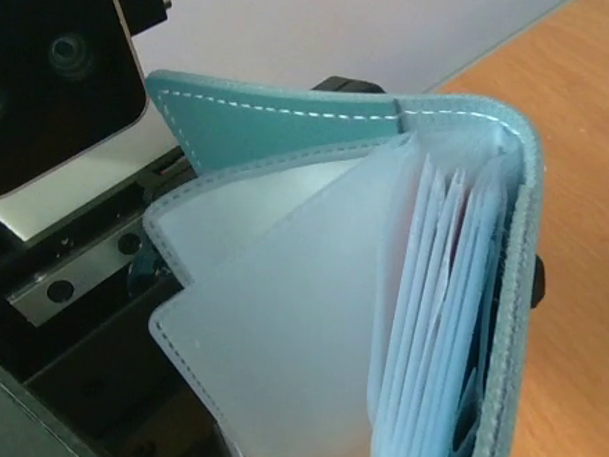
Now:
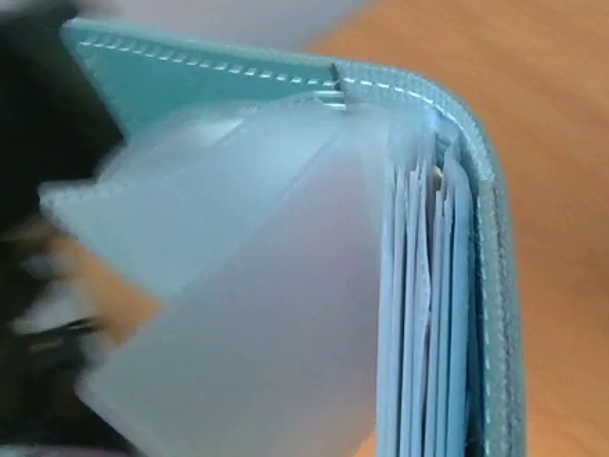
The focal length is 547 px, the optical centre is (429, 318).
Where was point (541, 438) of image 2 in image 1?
out of view
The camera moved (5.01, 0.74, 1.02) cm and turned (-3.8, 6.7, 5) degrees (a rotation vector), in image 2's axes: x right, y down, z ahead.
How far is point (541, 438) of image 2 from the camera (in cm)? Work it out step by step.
Same point in image 1: out of view, so can't triangulate
Depth by eye ≈ 38.2 cm
